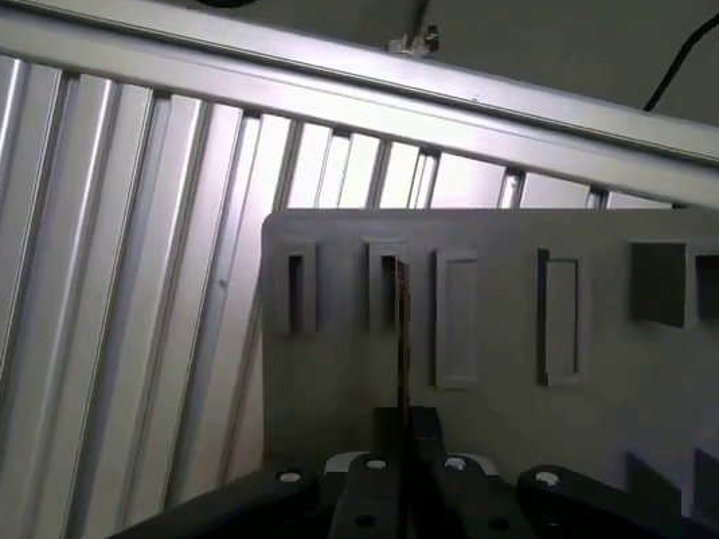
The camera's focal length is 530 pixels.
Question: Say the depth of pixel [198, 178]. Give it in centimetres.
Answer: 22.9cm

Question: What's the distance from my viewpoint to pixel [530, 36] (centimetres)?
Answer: 104.3cm

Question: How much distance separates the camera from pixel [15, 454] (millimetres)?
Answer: 231mm

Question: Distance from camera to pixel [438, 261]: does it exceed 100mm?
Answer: yep

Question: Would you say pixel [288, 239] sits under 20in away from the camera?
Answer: yep

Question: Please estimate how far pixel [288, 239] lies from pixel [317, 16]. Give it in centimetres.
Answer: 94.3cm

